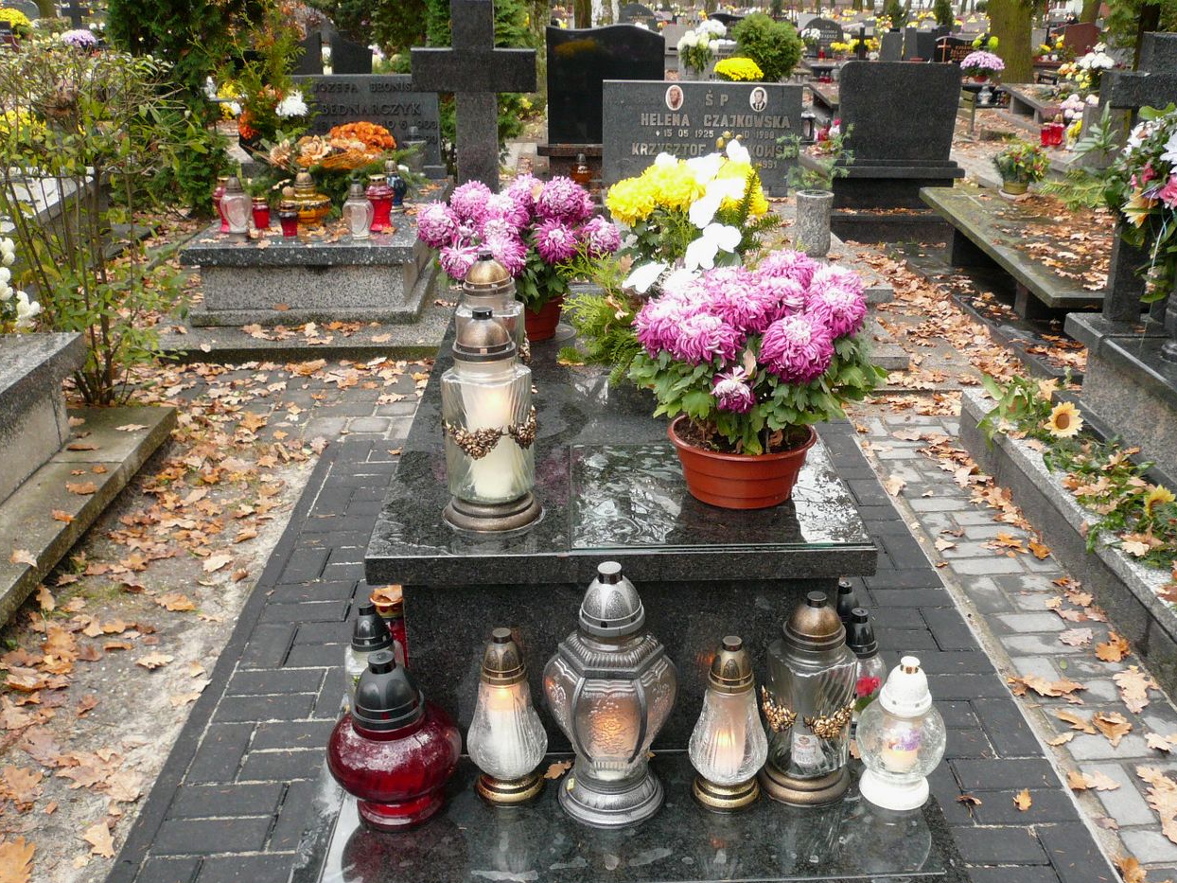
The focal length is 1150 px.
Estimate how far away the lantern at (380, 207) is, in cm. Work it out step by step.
Edges: (377, 177), (384, 233)
Real size ≈ 25.2 cm
Size in pixels = sqrt((384 - 377)^2 + (233 - 177)^2) = 56 px
Depth = focal length * real size / size in pixels = 1150 * 25.2 / 56 = 517.5 cm
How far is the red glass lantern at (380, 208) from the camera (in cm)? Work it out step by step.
Edges: (381, 176), (381, 233)
Real size ≈ 25.4 cm
Size in pixels = 233 - 176 = 57 px
Depth = focal length * real size / size in pixels = 1150 * 25.4 / 57 = 512.5 cm
